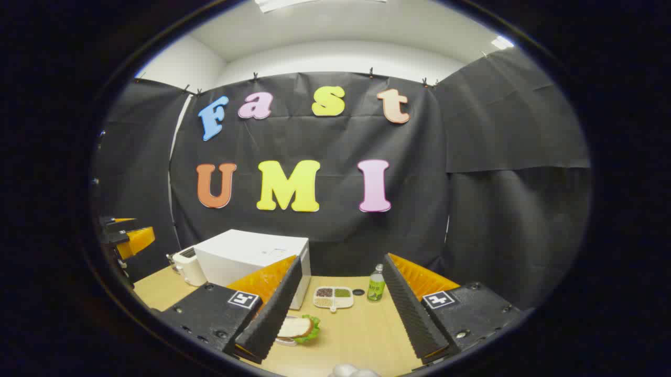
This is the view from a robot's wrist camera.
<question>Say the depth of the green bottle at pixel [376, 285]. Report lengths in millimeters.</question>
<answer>511</answer>
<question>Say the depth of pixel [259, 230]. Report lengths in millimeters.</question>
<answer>869</answer>
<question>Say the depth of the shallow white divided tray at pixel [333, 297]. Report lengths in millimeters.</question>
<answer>571</answer>
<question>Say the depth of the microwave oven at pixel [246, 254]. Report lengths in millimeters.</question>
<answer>489</answer>
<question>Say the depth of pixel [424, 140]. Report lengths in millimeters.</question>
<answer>846</answer>
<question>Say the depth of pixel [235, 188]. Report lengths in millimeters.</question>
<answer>837</answer>
